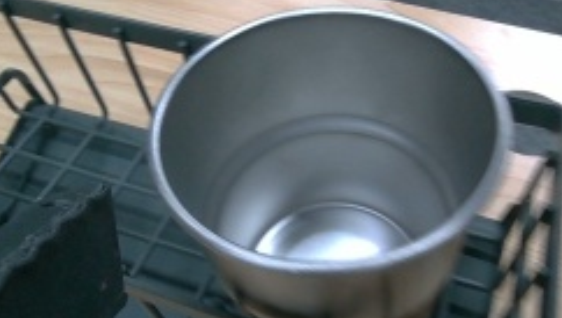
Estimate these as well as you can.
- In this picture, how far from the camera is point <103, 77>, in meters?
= 0.328
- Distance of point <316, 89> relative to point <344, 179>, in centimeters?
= 3.2
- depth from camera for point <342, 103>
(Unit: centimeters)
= 15.1
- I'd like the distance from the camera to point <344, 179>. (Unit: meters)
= 0.162
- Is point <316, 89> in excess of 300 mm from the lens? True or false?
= false
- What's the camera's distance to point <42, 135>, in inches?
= 9.6
